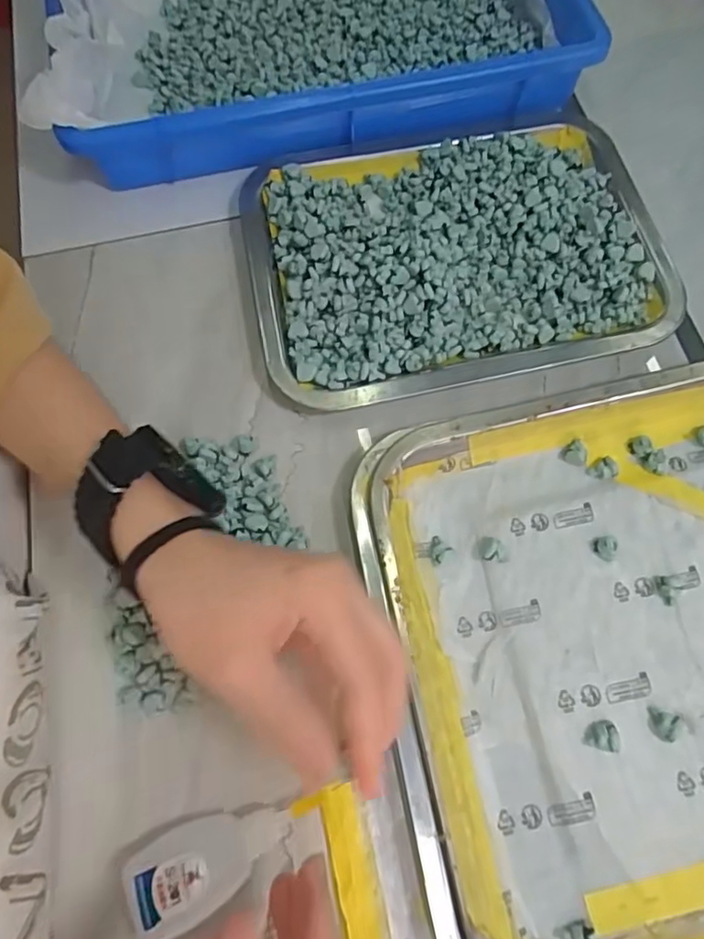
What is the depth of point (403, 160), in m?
0.388
